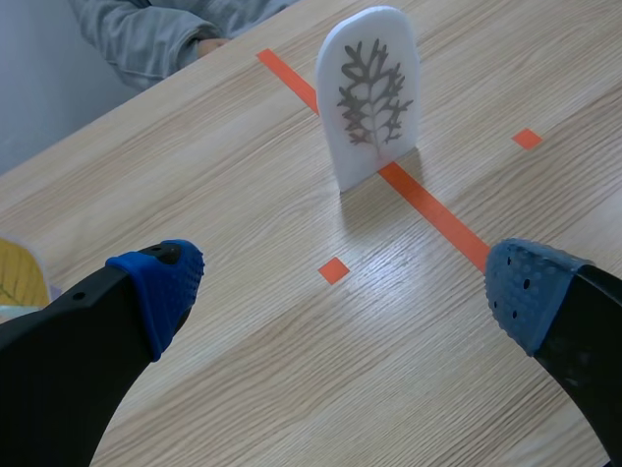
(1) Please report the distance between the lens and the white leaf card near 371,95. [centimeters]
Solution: approx. 30.2 centimeters
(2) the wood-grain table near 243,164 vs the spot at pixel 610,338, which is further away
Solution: the wood-grain table near 243,164
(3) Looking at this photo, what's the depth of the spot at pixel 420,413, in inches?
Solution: approx. 10.2 inches
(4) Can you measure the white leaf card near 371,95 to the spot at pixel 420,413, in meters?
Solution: approx. 0.236 meters
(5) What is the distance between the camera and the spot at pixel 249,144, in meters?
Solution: approx. 0.433 meters
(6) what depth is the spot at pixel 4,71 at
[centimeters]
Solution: approx. 79.4 centimeters
